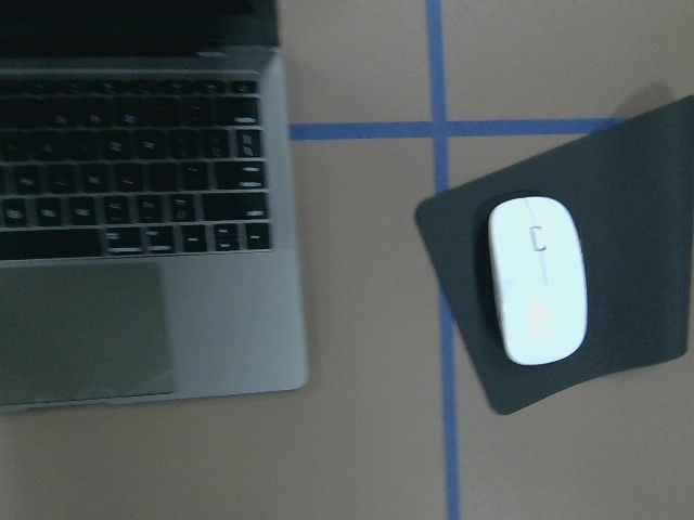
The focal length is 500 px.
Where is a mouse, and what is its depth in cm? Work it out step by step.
Location: (536, 255)
Edges: (529, 198), (549, 362)
Span in the image = sqrt((549 - 529)^2 + (362 - 198)^2) = 165 px
True span ≈ 11.2 cm
Distance = focal length * true span / span in the image = 500 * 11.2 / 165 = 33.9 cm
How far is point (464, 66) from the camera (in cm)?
35.6
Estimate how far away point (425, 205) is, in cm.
35.5
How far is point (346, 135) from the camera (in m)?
0.345
